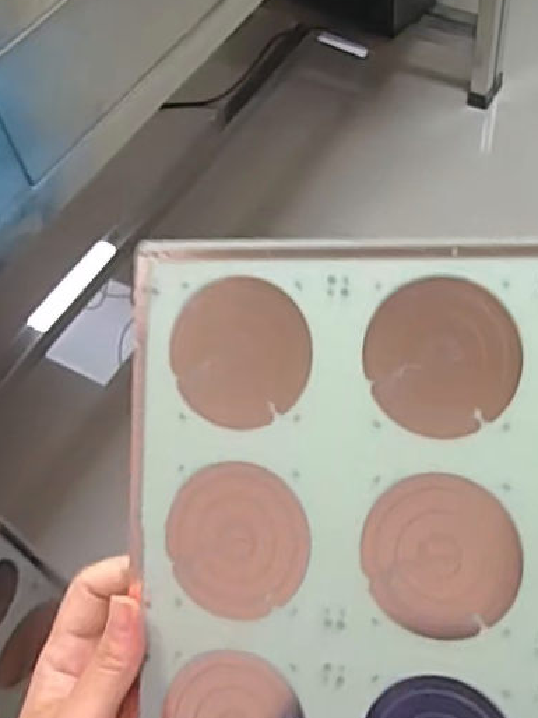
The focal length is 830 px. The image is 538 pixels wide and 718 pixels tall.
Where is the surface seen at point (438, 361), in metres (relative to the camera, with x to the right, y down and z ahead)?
(0.070, 0.000, 0.335)

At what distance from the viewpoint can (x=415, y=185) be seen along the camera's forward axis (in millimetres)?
1360

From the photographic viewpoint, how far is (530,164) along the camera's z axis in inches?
55.91

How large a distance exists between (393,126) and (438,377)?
107.8 cm

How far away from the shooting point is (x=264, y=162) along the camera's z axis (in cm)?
128.6

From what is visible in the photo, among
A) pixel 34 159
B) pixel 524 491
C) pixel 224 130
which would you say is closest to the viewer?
pixel 524 491

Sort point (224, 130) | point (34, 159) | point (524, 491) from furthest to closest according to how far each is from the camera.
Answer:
1. point (224, 130)
2. point (34, 159)
3. point (524, 491)

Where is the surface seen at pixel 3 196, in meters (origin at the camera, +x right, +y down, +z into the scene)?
(-0.147, -0.093, 0.479)

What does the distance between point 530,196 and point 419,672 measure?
1.256m

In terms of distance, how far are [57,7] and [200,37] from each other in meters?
0.149

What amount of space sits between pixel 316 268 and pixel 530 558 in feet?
0.474

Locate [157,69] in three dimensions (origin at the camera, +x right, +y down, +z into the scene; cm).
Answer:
(-7.4, -19.7, 55.4)

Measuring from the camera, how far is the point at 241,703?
0.373 metres

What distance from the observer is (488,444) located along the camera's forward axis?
0.327 meters

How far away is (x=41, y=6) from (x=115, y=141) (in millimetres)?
118

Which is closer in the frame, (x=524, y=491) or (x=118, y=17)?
(x=524, y=491)

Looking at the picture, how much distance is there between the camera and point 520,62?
1.319 metres

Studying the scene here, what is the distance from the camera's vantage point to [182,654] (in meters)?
0.384

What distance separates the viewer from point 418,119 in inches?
52.42

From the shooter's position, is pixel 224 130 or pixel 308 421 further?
pixel 224 130

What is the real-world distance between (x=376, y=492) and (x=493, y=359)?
0.241ft

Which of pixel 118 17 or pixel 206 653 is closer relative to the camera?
pixel 206 653

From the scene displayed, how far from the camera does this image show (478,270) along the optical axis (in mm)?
326
